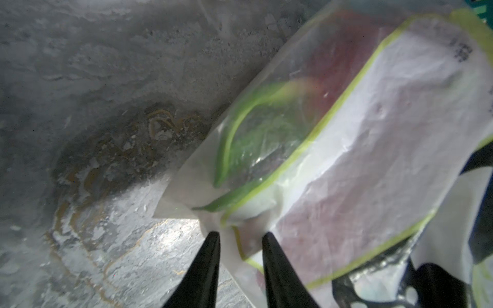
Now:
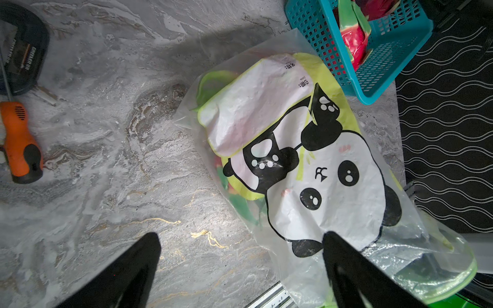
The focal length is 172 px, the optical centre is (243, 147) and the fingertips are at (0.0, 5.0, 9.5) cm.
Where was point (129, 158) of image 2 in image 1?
[70, 290]
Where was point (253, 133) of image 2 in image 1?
[360, 245]
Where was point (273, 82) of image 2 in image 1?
[418, 105]
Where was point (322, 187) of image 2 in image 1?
out of view
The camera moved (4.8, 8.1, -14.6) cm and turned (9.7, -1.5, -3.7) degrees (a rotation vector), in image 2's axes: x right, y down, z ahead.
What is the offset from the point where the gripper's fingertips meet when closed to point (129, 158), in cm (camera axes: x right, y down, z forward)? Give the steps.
In image 1: (70, 290)
Lens distortion: small
Corrected for the turn = (70, 290) rotated by (-9.7, 1.5, 3.7) degrees = (40, 328)
Parallax in y = 328 - 158 = 170 px
Pixels from centre = 328 - 147 = 181 px
Depth = (focal length * move down - pixels from centre * move ahead) / parallax = (172 * 8.1 - 181 * (-14.6)) / 170 = (1393.2 - (-2642.6)) / 170 = 4035.8 / 170 = 23.7 cm
Right of the camera = (x - centre x) * depth / focal length = (129 - 243) * 23.7 / 172 = -15.7 cm
Down from the camera = (y - centre y) * depth / focal length = (158 - 147) * 23.7 / 172 = 1.5 cm
From the fingertips = (right, down, depth) - fingertips = (-15.7, 1.5, 23.7) - (0.0, 5.0, 9.5) = (-15.7, -3.5, 14.2) cm
Is that point where the fingertips would close? no
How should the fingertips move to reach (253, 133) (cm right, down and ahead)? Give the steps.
In image 1: (360, 245)
Lens distortion: small
Corrected for the turn = (360, 245) rotated by (-9.7, 1.5, 3.7) degrees = (374, 300)
Parallax in y = 300 - 133 = 167 px
Pixels from centre = 300 - 147 = 153 px
Depth = (focal length * move down - pixels from centre * move ahead) / parallax = (172 * 8.1 - 153 * (-14.6)) / 167 = (1393.2 - (-2233.8)) / 167 = 3627 / 167 = 21.7 cm
Right of the camera ~ 1.2 cm
Down from the camera ~ -1.6 cm
From the fingertips = (right, down, depth) - fingertips = (1.2, -1.6, 21.7) - (0.0, 5.0, 9.5) = (1.2, -6.6, 12.2) cm
Is that point where the fingertips would close? no
